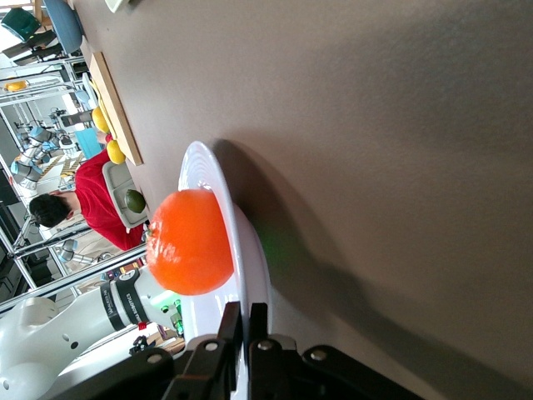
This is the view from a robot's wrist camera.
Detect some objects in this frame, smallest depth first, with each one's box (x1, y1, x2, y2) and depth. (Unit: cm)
1. orange fruit: [147, 189, 233, 295]; 18.3 cm
2. wooden cutting board: [89, 52, 143, 166]; 65.7 cm
3. blue chair: [43, 0, 82, 54]; 78.4 cm
4. yellow lemon: [92, 107, 110, 133]; 100.7 cm
5. yellow lemon: [107, 140, 126, 164]; 105.9 cm

